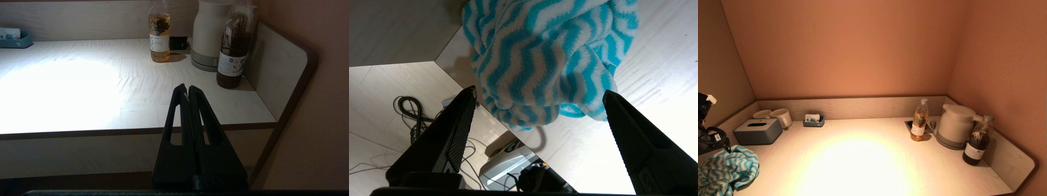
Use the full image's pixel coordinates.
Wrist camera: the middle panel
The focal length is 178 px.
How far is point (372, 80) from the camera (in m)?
1.080
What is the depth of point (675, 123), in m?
0.258
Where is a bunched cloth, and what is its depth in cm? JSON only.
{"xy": [545, 54], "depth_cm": 13.2}
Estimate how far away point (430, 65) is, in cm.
102.7
